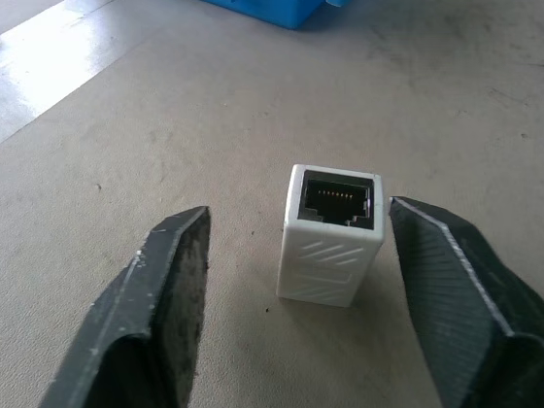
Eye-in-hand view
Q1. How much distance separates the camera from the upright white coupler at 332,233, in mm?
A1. I'd estimate 79 millimeters.

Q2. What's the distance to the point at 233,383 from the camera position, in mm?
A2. Depth: 91 millimeters.

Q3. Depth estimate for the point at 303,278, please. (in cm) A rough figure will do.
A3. Roughly 9 centimeters from the viewpoint.

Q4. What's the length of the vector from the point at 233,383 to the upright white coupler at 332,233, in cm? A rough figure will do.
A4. approx 4 centimeters

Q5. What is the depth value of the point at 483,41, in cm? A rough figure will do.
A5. Maybe 18 centimeters.

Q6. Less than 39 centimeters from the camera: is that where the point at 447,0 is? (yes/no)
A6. Yes

